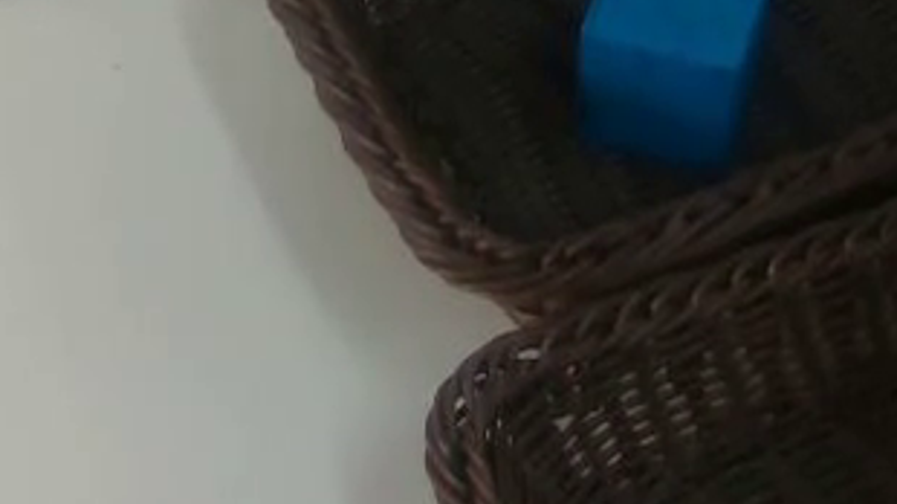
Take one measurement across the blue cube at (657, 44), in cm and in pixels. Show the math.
Actual size ≈ 5.2 cm
Endpoints: (582, 28), (752, 66)
Apparent size = √((752 - 582)² + (66 - 28)²) = 174 px
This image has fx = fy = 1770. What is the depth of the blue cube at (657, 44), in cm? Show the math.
Depth = focal length × actual size / apparent size = 1770 × 5.2 / 174 = 52.9 cm
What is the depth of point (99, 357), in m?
0.53
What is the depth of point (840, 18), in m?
0.61
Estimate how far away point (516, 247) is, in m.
0.47
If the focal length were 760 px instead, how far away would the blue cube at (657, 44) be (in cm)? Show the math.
Depth = focal length × actual size / apparent size = 760 × 5.2 / 174 = 22.7 cm
